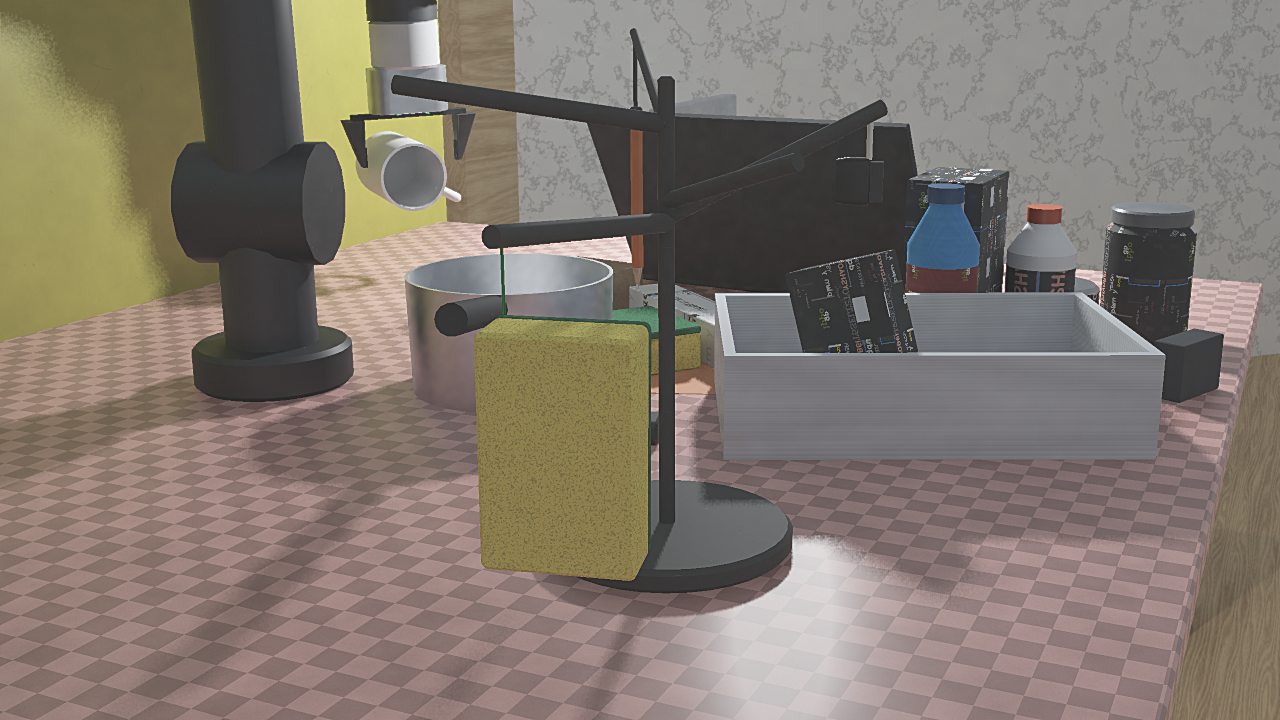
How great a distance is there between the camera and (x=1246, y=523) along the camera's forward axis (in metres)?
3.365

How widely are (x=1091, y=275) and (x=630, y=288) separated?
1.866 ft

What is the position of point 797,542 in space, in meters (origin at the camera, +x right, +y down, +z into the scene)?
(0.094, 0.109, 0.836)

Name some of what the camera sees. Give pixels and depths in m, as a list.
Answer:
- box (1190, 363): 1.102 m
- sponge (564, 445): 0.631 m

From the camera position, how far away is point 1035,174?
14.353ft

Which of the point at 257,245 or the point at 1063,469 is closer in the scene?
the point at 1063,469

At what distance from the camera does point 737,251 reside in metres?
1.482

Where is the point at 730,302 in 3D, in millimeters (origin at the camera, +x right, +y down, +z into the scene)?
(74, -47, 1147)

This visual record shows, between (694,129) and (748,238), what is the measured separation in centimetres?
13.8

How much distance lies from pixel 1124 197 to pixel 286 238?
389.3 cm

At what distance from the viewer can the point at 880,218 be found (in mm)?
1359

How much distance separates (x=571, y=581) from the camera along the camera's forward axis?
2.571 feet

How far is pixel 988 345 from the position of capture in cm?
115.2

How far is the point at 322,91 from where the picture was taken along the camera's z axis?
1712 mm

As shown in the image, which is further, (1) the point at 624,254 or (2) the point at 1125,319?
(1) the point at 624,254

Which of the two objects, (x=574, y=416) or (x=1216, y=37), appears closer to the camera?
(x=574, y=416)

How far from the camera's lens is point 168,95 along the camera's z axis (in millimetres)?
1483
